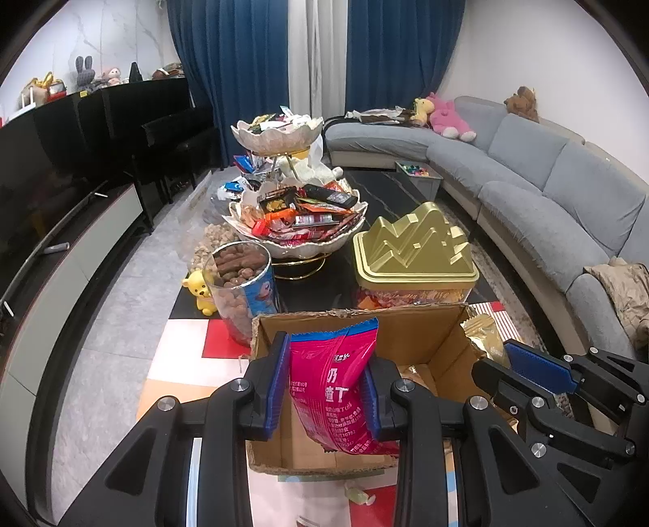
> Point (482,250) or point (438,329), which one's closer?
Point (438,329)
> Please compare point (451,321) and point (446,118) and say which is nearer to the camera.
Point (451,321)
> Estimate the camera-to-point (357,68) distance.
1.78 metres
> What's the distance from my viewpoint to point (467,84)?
1.76 metres
